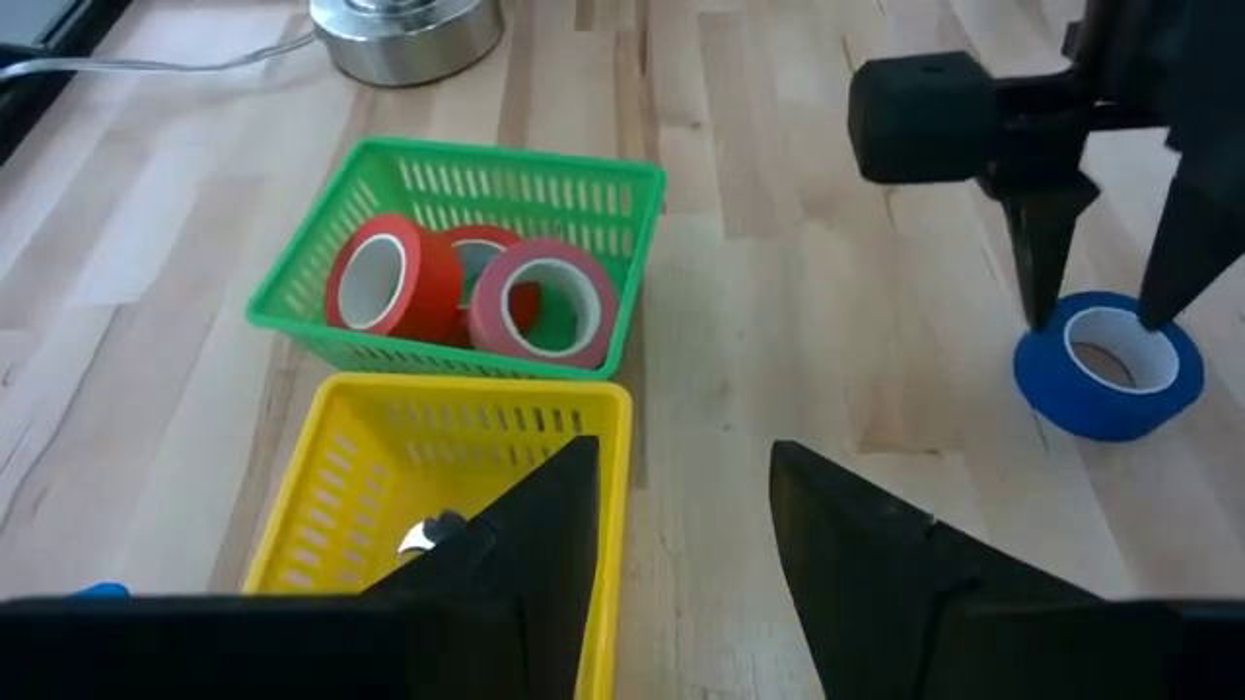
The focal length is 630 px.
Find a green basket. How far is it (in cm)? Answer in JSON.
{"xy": [613, 185], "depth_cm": 28.5}
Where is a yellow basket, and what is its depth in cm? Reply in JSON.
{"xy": [341, 485], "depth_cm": 23.1}
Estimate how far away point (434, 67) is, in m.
0.41
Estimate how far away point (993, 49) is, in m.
0.41
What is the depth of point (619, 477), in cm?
20.8
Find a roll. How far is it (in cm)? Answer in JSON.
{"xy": [1053, 382], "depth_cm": 25.8}
